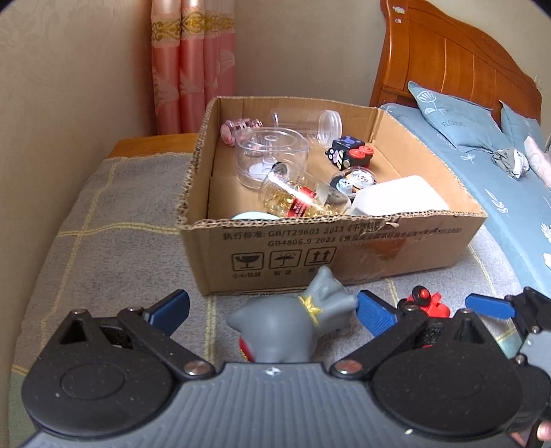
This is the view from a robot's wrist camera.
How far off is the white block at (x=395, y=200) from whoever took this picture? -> 205 millimeters
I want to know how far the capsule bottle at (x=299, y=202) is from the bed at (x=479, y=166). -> 919 millimeters
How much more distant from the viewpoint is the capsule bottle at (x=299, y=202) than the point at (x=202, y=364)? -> 144 millimeters
